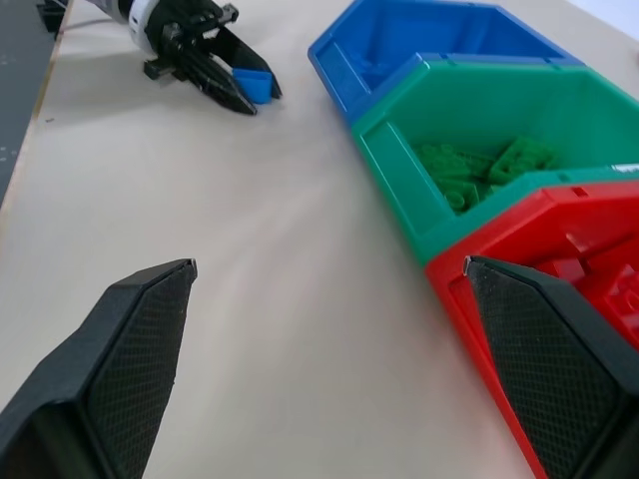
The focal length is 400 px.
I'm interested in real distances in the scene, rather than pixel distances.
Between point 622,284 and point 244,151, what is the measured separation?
0.777 ft

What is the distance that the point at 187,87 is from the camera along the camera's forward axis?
0.330 metres

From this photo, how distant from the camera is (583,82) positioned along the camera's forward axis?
0.911 feet

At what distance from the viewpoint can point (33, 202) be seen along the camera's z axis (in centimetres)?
22.6

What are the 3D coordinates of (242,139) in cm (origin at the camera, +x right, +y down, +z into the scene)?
(-5.5, -7.5, 29.8)

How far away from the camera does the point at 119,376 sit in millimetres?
62

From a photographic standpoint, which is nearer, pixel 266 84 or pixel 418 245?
pixel 418 245

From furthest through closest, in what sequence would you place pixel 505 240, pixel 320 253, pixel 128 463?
pixel 320 253 → pixel 505 240 → pixel 128 463

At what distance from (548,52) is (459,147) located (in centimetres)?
10.5

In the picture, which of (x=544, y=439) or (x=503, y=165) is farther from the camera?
(x=503, y=165)

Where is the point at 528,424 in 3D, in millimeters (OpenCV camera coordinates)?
(41, 36, 75)

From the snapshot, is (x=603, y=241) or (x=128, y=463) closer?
(x=128, y=463)

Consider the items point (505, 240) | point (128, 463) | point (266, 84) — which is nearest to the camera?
point (128, 463)

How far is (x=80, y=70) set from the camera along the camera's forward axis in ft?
1.062

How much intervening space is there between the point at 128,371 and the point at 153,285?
0.018 metres

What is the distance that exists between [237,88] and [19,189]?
0.528 feet

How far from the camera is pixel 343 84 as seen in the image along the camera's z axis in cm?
29.3

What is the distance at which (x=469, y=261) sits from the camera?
0.101 meters

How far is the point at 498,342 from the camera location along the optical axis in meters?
0.087

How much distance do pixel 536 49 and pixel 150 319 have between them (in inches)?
13.96

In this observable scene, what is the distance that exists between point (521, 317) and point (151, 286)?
73mm

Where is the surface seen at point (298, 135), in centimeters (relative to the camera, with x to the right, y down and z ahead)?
(-1.3, -8.2, 31.4)

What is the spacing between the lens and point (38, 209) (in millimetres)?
224
